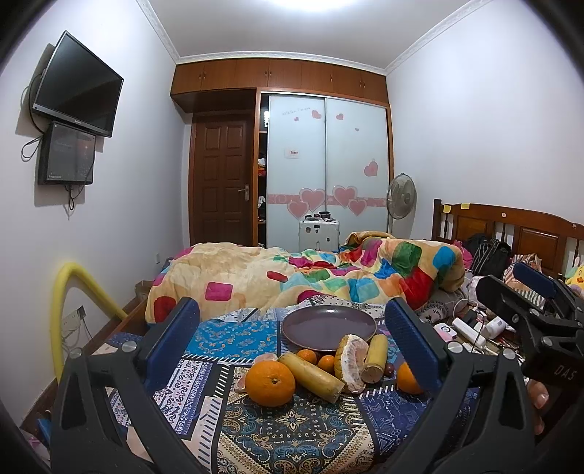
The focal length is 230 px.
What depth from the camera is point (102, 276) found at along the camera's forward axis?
1.041m

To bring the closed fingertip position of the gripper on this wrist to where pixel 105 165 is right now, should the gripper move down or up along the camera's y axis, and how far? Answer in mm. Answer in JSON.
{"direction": "up", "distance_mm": 503}

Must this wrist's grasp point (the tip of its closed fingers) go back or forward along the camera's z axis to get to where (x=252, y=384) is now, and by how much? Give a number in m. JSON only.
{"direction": "forward", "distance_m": 0.103}

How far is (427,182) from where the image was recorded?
1780mm

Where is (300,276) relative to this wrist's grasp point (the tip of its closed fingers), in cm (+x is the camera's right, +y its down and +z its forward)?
(2.7, 11.6, 68.4)

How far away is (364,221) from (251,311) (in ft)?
6.660

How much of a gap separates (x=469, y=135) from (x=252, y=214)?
6.922 feet

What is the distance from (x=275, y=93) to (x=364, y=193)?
1.482m

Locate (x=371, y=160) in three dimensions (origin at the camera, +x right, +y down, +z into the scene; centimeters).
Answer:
(88.6, -83.3, 232.1)

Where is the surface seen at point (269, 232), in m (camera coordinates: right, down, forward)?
(-0.240, -0.027, 2.315)

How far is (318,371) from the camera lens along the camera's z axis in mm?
268

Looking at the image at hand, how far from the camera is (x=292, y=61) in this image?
78.70 inches

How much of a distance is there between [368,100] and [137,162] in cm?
249.1

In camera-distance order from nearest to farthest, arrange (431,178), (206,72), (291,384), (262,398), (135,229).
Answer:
(262,398) → (291,384) → (135,229) → (431,178) → (206,72)

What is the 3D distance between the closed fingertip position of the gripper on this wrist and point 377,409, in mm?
240

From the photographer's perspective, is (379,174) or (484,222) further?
(379,174)

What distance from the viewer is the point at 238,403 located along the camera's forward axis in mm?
238

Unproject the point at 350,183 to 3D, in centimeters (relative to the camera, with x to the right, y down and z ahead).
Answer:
(62.0, -56.1, 233.2)

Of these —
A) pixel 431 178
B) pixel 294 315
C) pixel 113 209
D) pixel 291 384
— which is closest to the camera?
pixel 291 384

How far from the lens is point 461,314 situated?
2.417 feet

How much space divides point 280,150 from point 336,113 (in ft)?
2.518

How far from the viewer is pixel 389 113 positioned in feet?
7.326

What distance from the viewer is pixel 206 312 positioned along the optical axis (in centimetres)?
65.3

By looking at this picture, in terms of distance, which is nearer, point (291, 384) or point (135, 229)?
point (291, 384)

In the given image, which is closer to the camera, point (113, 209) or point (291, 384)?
point (291, 384)

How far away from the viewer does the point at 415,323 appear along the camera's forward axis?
85 millimetres

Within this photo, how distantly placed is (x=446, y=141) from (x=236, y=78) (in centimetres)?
218.5
